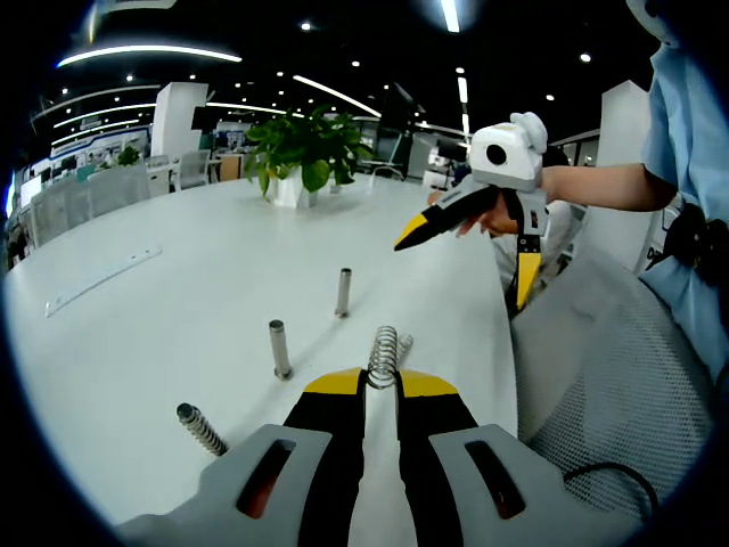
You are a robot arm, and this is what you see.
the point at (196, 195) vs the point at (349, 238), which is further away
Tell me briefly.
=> The point at (196, 195), by depth.
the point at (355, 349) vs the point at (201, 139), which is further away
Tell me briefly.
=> The point at (201, 139), by depth.
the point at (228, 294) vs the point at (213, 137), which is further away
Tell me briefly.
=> The point at (213, 137), by depth.
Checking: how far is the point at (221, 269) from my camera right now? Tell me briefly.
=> 30.8 cm.
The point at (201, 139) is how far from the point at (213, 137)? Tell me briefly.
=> Roughly 21.4 cm in a straight line.
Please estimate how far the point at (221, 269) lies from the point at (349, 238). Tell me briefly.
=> Looks like 26.3 cm.
